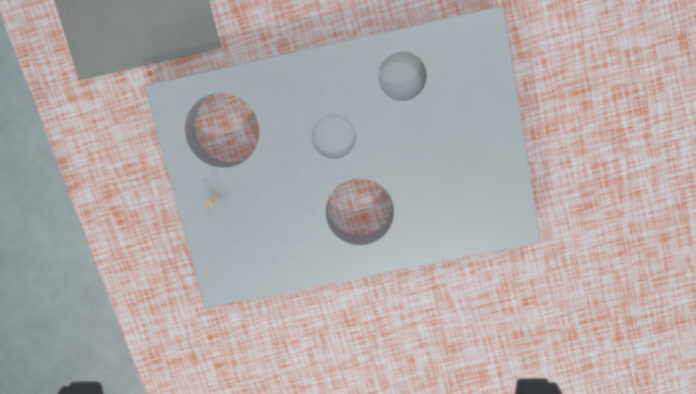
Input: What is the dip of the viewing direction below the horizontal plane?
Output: approximately 78°
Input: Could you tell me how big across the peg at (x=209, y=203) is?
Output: approximately 0.5 cm
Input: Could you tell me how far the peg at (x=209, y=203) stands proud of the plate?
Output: approximately 1.4 cm
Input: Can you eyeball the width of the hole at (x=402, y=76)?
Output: approximately 2.8 cm
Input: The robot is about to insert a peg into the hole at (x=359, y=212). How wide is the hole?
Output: approximately 4.2 cm
